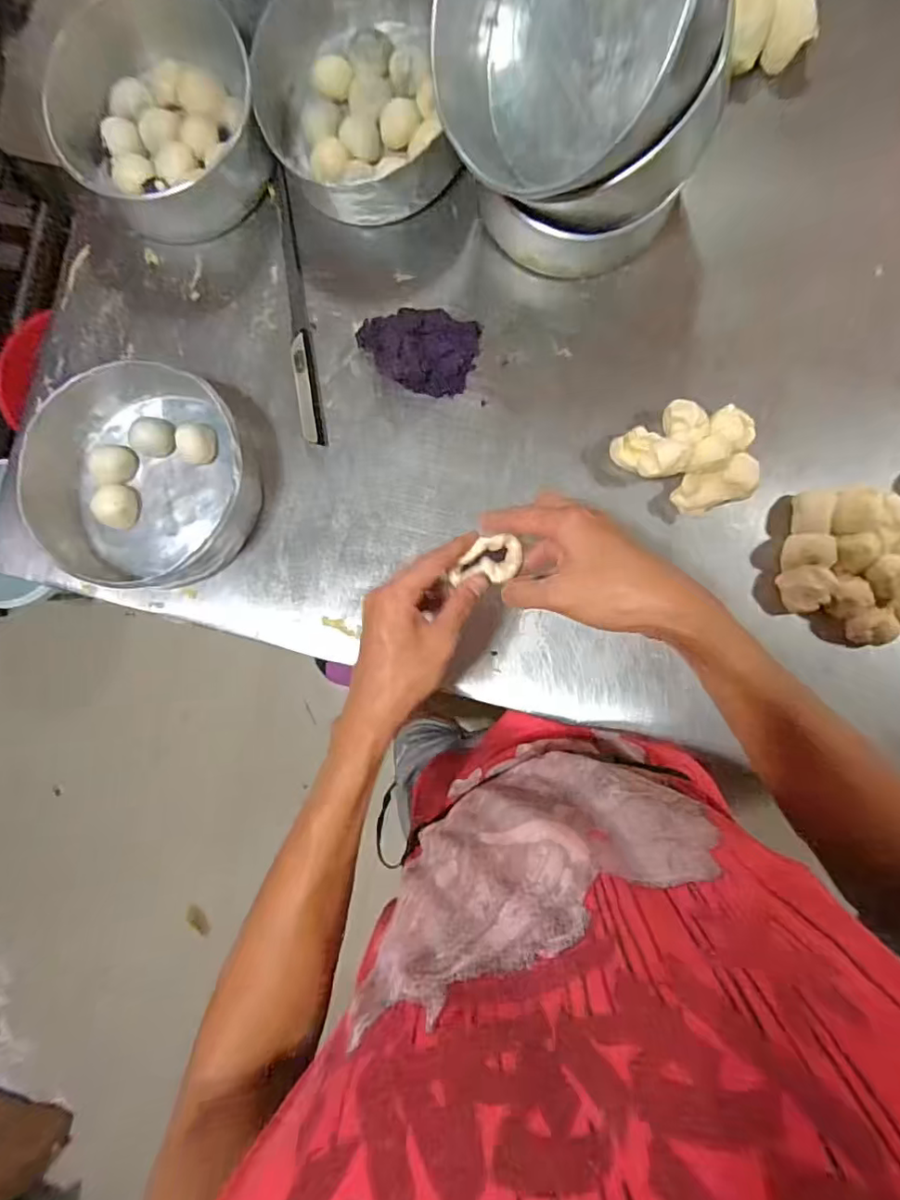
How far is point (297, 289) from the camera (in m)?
0.568
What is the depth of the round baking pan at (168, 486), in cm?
55.7
